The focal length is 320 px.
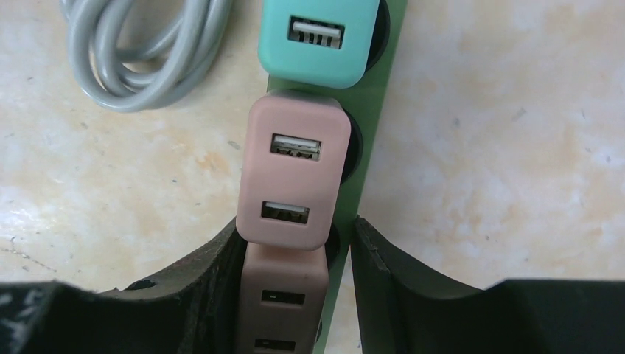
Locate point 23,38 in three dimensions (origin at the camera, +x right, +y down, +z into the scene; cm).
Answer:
(-12.7, -6.2, 13.9)

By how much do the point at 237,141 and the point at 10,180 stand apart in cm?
11.7

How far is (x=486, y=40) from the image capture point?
0.471 ft

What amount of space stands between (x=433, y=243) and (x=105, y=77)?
7.00 inches

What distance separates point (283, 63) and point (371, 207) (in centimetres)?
10.7

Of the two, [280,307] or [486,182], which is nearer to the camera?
[280,307]

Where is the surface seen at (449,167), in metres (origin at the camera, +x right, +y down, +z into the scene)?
(0.070, -0.006, 0.162)

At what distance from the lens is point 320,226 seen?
9.1cm

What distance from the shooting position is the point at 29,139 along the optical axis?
6.00 inches

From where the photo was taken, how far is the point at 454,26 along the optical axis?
14.1 cm

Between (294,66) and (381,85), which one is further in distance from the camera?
(381,85)

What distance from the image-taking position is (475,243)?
6.92 inches

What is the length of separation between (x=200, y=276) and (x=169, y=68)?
9.1cm

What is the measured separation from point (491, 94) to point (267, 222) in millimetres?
127

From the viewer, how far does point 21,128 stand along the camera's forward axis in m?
0.151

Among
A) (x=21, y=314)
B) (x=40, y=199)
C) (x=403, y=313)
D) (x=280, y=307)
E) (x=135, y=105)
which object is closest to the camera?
(x=21, y=314)

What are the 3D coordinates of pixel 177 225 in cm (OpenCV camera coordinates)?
(-7.1, 2.4, 16.8)

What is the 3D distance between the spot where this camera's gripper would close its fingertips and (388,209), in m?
0.048

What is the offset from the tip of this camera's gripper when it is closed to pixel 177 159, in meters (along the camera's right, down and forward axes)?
(-0.063, -0.030, 0.008)

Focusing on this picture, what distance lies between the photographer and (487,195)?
167 millimetres

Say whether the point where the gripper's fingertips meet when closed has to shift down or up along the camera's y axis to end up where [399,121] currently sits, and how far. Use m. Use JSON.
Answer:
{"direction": "up", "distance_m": 0.048}

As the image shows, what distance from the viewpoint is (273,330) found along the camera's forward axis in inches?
3.92

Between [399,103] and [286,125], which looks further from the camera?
[399,103]

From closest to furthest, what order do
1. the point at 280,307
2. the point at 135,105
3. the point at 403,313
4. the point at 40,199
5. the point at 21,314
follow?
the point at 21,314 < the point at 403,313 < the point at 280,307 < the point at 135,105 < the point at 40,199

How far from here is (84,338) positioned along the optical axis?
0.129ft

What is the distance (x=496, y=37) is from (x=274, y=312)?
0.489ft

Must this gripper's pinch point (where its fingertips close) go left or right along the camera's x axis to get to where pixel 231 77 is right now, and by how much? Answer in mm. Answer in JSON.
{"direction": "left", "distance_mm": 33}
